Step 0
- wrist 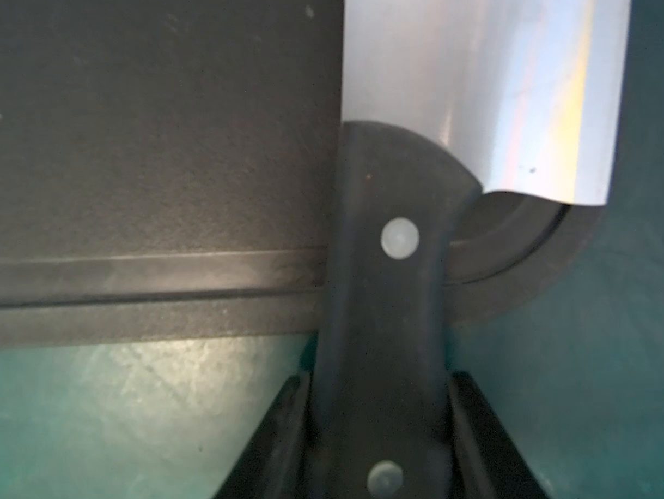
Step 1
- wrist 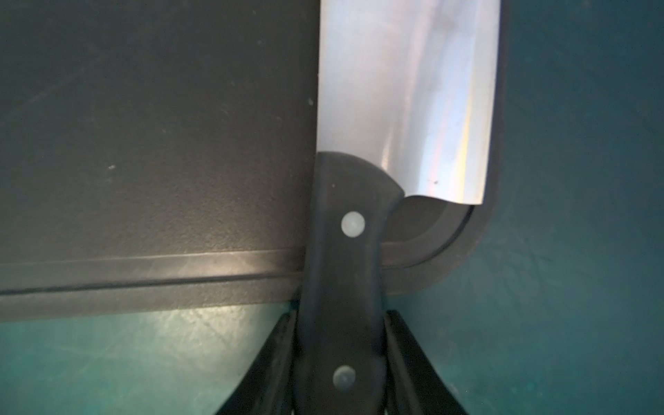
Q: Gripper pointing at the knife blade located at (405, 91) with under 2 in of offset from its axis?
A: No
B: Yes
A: A: No
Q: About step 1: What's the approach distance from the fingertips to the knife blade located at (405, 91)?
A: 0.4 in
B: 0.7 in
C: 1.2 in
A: C: 1.2 in
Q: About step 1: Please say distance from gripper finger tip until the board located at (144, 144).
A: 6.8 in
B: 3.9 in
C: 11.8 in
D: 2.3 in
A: B: 3.9 in
